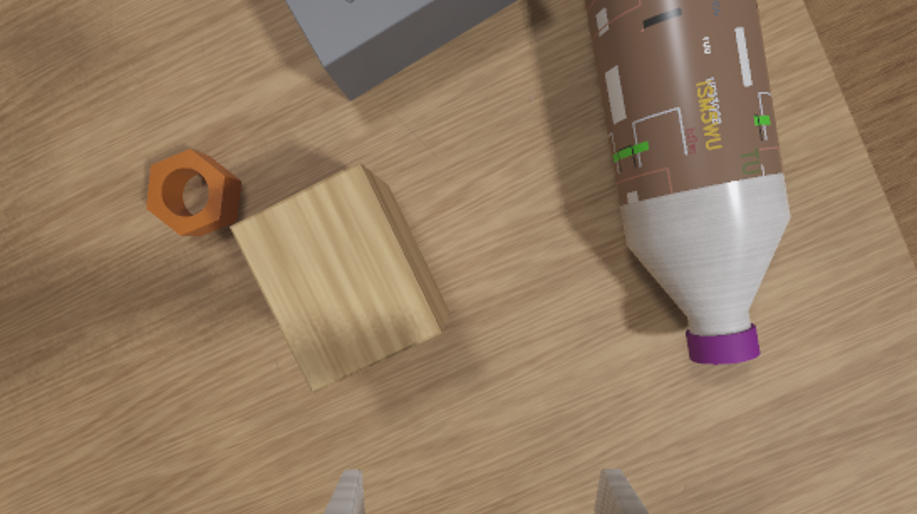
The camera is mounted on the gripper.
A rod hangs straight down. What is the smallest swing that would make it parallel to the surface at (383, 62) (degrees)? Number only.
0
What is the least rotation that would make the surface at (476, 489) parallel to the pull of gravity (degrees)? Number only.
90
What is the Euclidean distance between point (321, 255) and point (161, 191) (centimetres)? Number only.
12
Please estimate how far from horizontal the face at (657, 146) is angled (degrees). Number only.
43
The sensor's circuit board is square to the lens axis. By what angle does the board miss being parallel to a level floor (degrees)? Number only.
1
